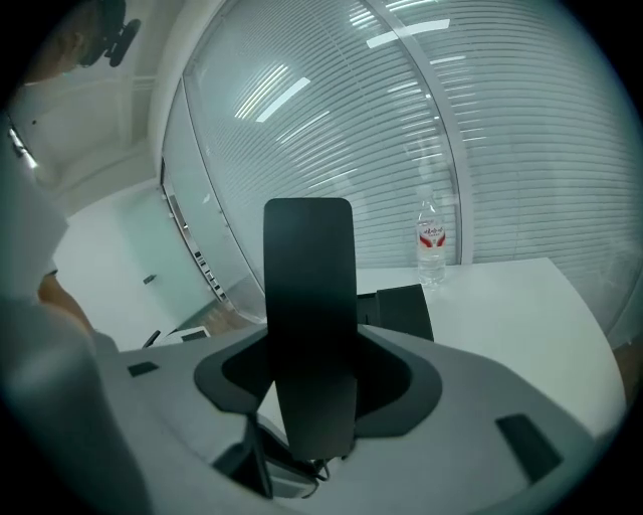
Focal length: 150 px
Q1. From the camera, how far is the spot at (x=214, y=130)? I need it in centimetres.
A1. 56.5 centimetres

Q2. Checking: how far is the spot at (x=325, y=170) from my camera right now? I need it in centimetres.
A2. 44.4 centimetres

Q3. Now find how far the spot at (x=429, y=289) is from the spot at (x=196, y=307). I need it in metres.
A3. 3.098 metres

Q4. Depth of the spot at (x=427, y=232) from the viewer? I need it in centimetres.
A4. 25.3 centimetres

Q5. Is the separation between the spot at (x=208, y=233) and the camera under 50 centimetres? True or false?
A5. false

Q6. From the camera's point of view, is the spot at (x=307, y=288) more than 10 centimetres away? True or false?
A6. false

